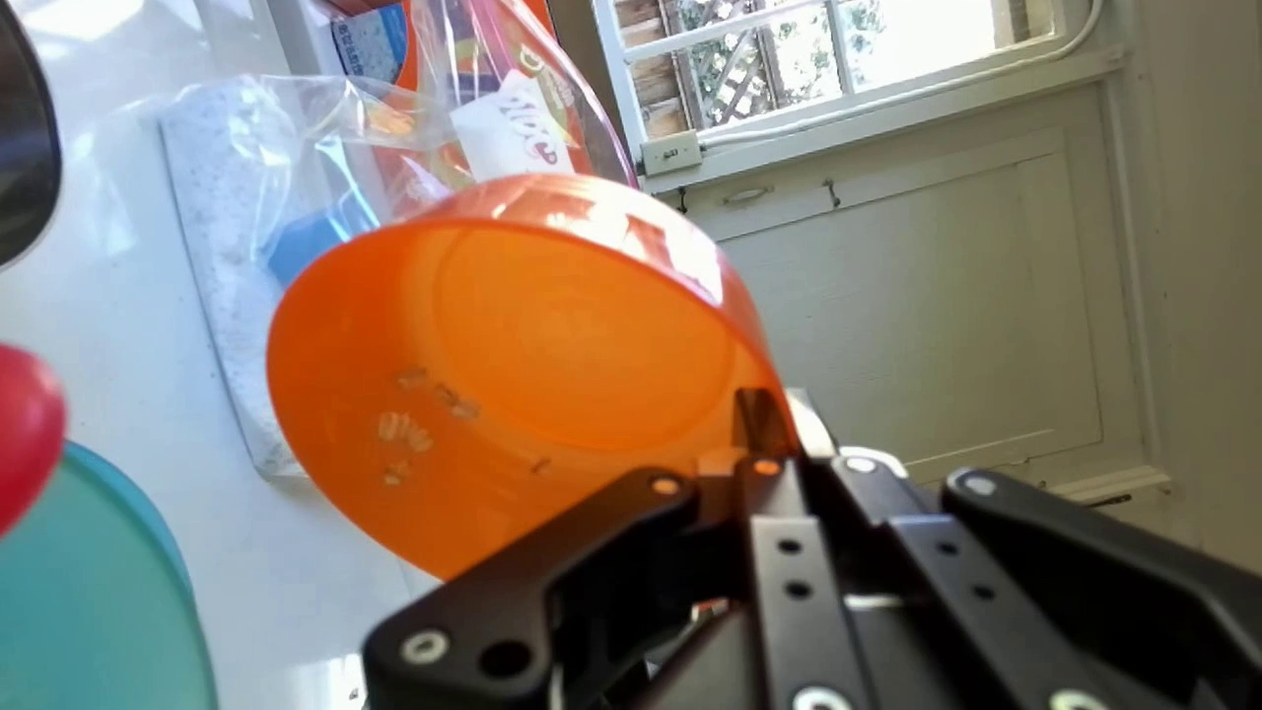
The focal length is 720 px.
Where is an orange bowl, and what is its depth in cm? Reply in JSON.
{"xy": [519, 346], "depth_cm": 19.1}
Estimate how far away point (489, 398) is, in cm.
19.8
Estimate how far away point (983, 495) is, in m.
0.116
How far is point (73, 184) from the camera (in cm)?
28.6
